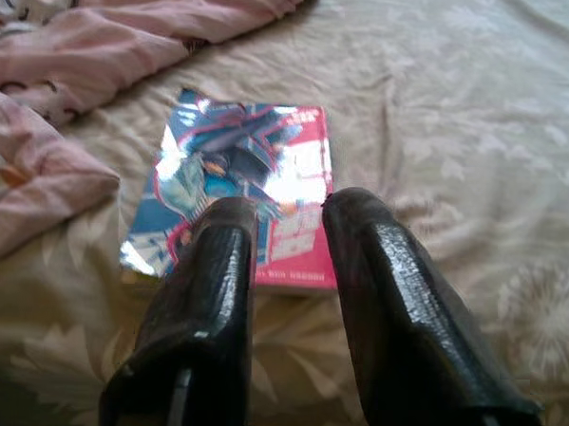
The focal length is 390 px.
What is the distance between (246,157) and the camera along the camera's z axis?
0.335 meters

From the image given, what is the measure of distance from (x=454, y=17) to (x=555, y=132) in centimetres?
31.1

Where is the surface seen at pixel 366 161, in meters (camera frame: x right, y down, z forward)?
(0.075, -0.048, 0.353)

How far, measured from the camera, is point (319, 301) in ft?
0.872

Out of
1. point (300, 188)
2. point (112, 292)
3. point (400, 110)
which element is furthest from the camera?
point (400, 110)

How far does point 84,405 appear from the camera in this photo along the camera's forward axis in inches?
12.62

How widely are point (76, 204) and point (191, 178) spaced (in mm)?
87

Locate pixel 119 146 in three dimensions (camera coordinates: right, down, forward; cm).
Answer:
(-15.2, -6.1, 34.5)

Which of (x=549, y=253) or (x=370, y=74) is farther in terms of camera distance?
(x=370, y=74)

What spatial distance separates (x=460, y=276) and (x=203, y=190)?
205 mm

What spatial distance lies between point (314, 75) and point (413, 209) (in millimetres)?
233

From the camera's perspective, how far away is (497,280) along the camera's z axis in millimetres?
273

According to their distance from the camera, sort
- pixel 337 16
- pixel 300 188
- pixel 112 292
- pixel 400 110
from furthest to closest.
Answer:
pixel 337 16
pixel 400 110
pixel 300 188
pixel 112 292

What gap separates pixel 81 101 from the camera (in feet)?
1.186

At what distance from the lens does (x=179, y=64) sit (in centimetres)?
45.3

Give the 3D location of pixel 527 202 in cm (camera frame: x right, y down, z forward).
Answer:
(20.9, -0.9, 32.3)

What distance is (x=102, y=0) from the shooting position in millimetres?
478

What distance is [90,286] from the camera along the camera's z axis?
26.6cm

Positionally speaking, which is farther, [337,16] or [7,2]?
[337,16]

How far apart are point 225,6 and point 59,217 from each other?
36.0 centimetres

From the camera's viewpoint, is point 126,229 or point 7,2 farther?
point 7,2

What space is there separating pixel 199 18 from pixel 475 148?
1.153ft

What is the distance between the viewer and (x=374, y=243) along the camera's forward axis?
0.068 meters
